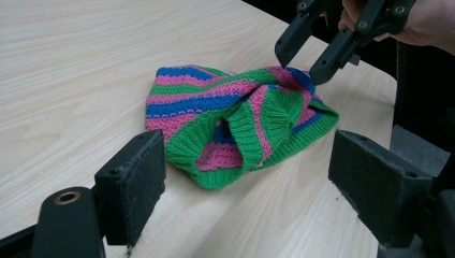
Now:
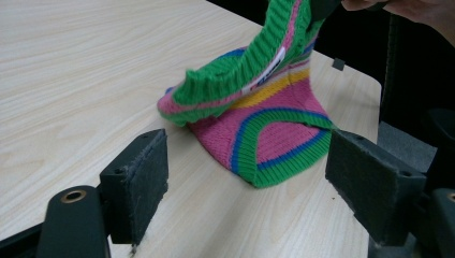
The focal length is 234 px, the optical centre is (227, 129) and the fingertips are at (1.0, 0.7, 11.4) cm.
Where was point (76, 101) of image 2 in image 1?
[92, 80]
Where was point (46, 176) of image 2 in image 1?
[62, 150]
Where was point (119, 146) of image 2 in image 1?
[132, 126]
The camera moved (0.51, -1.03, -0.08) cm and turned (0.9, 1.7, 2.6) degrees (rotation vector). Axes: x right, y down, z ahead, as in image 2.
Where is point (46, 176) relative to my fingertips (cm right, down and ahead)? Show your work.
In image 1: (62, 150)
Lens distortion: small
With the camera's turn undone = (62, 150) rotated by (-0.9, -1.7, -2.6) degrees = (52, 162)
Shift in y = 162 - 176 = -14 px
Pixels from centre = 162 - 129 = 33 px
Depth = (focal length × move down - pixels from centre × move ahead) / shift = (234 × (-1.03) - 33 × (-0.08)) / (-14) = (-241.02 - (-2.64)) / (-14) = -238.38 / (-14) = 17.0 cm
Right of the camera ≈ -13.3 cm
Down from the camera ≈ 3.5 cm
Offset = (right, down, depth) - fingertips = (-13.3, 3.5, 17.0) - (1.0, 0.7, 11.4) = (-14.3, 2.8, 5.6) cm
Is that point where the fingertips would close? no
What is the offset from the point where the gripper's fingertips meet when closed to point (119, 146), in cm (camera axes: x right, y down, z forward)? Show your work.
In image 1: (132, 126)
Lens distortion: small
With the camera's turn undone = (132, 126) rotated by (-0.9, -1.7, -2.6) degrees = (124, 134)
Shift in y = 134 - 146 = -12 px
Pixels from centre = 134 - 129 = 5 px
Depth = (focal length × move down - pixels from centre × move ahead) / shift = (234 × (-1.03) - 5 × (-0.08)) / (-12) = (-241.02 - (-0.4)) / (-12) = -240.62 / (-12) = 20.1 cm
Right of the camera = (x - centre x) × depth / focal length = (119 - 227) × 20.1 / 234 = -9.3 cm
Down from the camera = (y - centre y) × depth / focal length = (146 - 129) × 20.1 / 234 = 1.5 cm
Offset = (right, down, depth) - fingertips = (-9.3, 1.5, 20.1) - (1.0, 0.7, 11.4) = (-10.3, 0.8, 8.7) cm
Is that point where the fingertips would close? no
